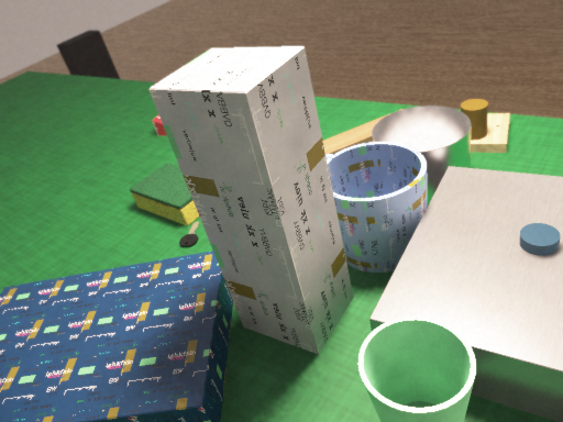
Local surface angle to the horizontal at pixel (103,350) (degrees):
0 deg
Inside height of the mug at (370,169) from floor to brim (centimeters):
8.6 cm
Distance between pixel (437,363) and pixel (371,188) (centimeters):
22.2 cm
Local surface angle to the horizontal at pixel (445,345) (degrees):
82 deg
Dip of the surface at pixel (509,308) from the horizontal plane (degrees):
0 deg
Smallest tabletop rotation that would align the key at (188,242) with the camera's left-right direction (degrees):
80 deg
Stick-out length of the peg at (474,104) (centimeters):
3.9 cm
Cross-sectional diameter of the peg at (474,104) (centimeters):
3.0 cm
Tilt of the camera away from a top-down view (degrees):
55 deg
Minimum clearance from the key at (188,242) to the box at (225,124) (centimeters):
12.8 cm
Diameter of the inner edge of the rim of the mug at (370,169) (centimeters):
8.9 cm
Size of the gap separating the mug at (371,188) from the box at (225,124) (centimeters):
2.8 cm
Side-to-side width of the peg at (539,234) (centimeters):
2.7 cm
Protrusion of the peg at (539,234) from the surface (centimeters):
0.9 cm
